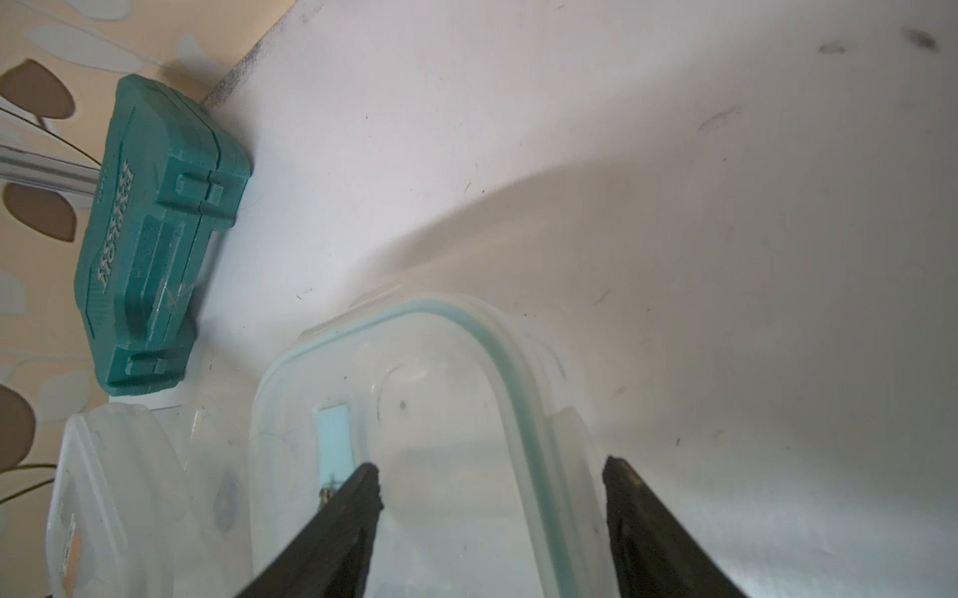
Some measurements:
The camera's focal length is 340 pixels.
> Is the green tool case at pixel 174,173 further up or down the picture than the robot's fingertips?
Up
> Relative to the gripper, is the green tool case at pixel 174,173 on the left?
Yes
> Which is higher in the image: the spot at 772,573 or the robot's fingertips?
The robot's fingertips
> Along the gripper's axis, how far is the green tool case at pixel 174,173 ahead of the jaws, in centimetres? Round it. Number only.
21
